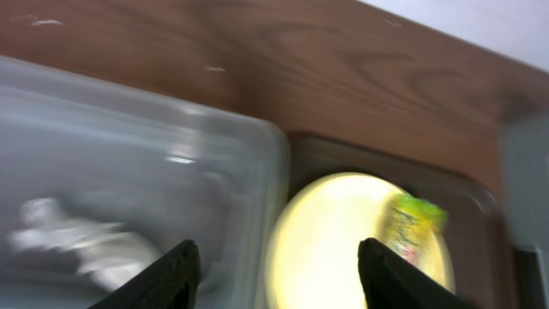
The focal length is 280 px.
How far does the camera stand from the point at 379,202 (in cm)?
29.3

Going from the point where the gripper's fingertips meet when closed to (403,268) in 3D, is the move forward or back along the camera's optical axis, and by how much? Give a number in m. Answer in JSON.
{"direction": "back", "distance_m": 0.026}

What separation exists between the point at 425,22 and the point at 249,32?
0.877ft

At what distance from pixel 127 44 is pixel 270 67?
0.483ft

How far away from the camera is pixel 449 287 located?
29.9cm

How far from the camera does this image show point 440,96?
375mm

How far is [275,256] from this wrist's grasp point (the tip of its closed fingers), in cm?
16.8

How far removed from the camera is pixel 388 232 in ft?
0.927

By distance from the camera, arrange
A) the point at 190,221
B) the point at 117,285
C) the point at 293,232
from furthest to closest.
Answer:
the point at 293,232 → the point at 190,221 → the point at 117,285

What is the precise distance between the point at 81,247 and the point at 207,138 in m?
0.131

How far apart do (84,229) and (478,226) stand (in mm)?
405

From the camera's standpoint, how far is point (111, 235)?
20.5 cm

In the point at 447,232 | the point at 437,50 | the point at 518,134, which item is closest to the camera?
the point at 447,232

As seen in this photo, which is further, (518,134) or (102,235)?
(518,134)

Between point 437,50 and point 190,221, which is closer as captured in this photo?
point 190,221

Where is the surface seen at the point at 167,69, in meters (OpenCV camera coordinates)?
(-0.109, -0.086, 0.278)

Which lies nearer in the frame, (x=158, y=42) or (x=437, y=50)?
(x=158, y=42)

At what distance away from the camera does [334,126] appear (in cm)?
31.4

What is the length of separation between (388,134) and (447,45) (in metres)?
0.196

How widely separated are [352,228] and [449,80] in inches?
10.51

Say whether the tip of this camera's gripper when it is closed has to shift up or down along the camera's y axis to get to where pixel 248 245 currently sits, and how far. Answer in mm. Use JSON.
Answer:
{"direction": "down", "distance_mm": 47}

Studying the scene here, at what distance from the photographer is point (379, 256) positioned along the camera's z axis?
0.259ft

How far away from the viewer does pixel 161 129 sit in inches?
10.17

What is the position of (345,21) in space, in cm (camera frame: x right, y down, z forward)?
(9.0, -17.5, 36.3)

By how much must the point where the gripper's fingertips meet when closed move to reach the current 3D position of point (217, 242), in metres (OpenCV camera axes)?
(-0.051, 0.043, 0.149)

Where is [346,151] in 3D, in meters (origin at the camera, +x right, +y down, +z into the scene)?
(0.076, -0.004, 0.304)

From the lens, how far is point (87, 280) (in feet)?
0.689
